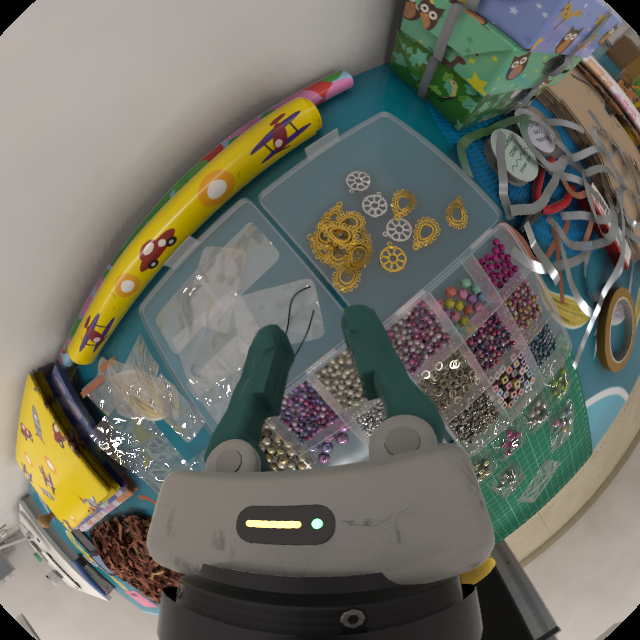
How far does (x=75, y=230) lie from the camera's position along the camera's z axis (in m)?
0.12

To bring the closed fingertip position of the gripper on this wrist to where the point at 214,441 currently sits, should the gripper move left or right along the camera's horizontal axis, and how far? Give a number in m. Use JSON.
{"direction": "left", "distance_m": 0.034}

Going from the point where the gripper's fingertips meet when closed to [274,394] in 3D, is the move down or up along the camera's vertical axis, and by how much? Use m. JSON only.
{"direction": "down", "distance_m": 0.021}

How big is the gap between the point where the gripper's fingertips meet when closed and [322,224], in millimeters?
78

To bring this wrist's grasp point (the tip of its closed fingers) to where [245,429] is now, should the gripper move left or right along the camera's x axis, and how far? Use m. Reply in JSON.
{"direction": "left", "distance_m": 0.024}

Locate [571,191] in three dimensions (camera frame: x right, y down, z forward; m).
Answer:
(0.256, -0.131, 0.148)

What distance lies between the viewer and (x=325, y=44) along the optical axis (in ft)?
0.39

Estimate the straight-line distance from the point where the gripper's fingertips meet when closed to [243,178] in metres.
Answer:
0.13

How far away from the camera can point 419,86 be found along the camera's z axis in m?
0.15

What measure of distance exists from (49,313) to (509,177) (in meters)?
0.43

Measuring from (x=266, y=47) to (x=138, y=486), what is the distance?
439 millimetres

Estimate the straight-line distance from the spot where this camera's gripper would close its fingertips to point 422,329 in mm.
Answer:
90

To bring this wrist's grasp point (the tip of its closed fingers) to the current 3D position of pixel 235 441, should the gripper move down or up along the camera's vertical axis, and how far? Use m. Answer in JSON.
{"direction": "down", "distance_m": 0.031}

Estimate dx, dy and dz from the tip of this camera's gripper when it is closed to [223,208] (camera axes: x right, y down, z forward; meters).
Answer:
(-0.075, -0.096, 0.060)

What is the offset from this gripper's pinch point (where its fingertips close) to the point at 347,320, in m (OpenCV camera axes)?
(0.013, -0.007, -0.014)

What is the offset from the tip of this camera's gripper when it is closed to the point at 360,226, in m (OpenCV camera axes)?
(0.028, -0.069, 0.039)

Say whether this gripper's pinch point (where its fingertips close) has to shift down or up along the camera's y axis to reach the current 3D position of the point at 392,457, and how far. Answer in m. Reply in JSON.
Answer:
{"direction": "down", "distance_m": 0.019}

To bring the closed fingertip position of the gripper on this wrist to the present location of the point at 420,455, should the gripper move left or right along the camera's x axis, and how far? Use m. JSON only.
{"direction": "right", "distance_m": 0.021}

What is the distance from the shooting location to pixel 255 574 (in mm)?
25

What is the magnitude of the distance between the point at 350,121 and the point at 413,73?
0.265 feet
